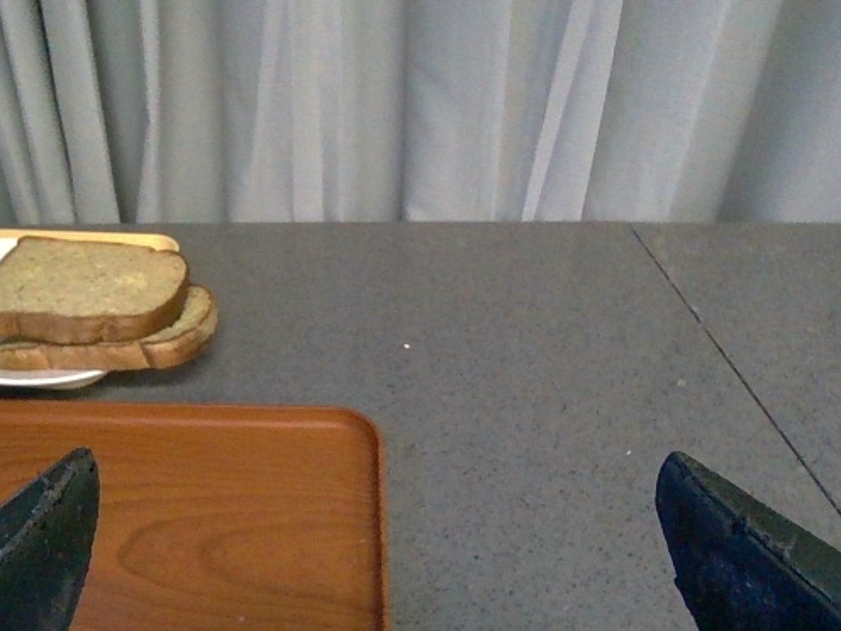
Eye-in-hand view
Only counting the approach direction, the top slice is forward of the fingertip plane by 33.7 cm.
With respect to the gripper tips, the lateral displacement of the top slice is 18.9 cm to the left.
